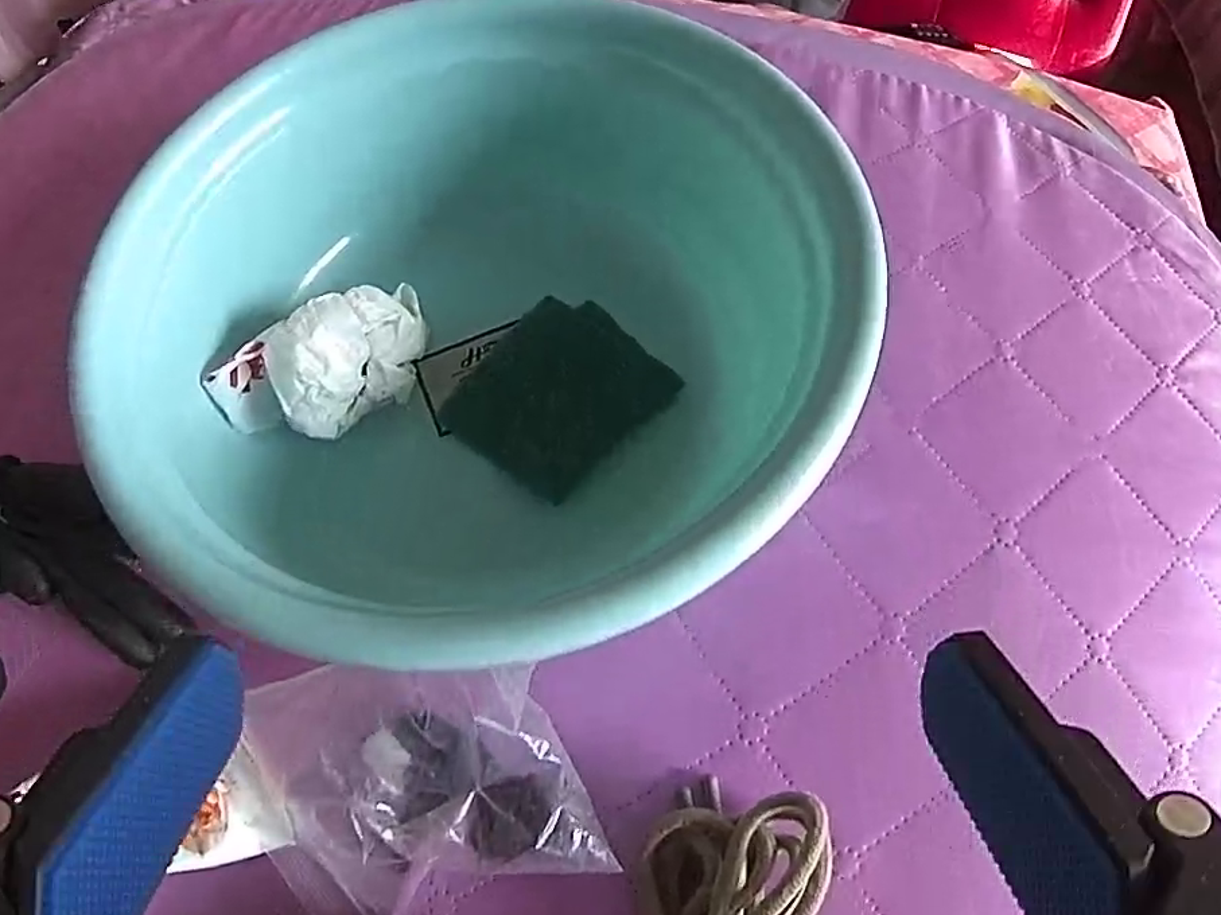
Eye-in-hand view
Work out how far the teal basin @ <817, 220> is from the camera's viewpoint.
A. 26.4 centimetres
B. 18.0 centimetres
A. 26.4 centimetres
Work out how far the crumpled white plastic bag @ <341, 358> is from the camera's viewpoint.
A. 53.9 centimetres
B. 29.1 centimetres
B. 29.1 centimetres
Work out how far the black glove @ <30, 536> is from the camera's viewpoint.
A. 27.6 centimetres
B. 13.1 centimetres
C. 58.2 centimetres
A. 27.6 centimetres
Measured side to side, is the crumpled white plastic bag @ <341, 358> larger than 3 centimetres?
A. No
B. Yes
B. Yes
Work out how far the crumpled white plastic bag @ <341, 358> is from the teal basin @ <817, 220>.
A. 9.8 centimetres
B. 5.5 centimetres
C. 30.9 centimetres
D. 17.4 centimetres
D. 17.4 centimetres
